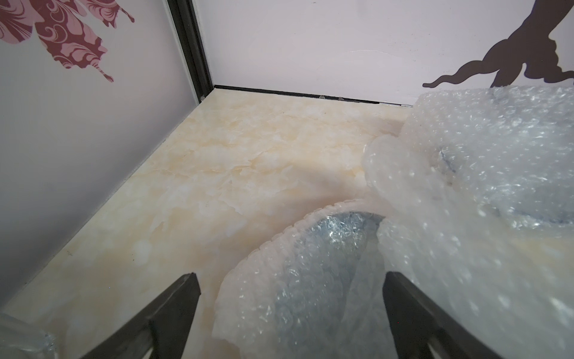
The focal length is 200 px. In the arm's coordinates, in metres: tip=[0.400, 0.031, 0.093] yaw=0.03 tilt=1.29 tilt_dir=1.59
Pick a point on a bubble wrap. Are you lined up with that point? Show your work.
Bubble wrap: pixel (471, 175)
Spot straight below the gripper: (287, 329)
Offset right in the picture: about 0.161 m
Offset up in the picture: about 0.091 m
Picture right, in the arm's axes = (cos(yaw), sin(yaw)) = (cos(0.03), sin(0.03)) = (1.000, 0.030)
Picture up, in the arm's axes = (-sin(yaw), cos(yaw)) = (-0.030, 1.000)
Move = offset right * picture right + offset up * picture up = 0.161 * (1.000, 0.030) + 0.091 * (-0.030, 1.000) = (0.158, 0.096) m
New position = tip + move = (0.400, 0.031) + (0.158, 0.096) = (0.558, 0.127) m
Length of the move = sqrt(0.158^2 + 0.096^2) = 0.185 m
Lined up (within 0.02 m)? 0.185 >= 0.02, so no
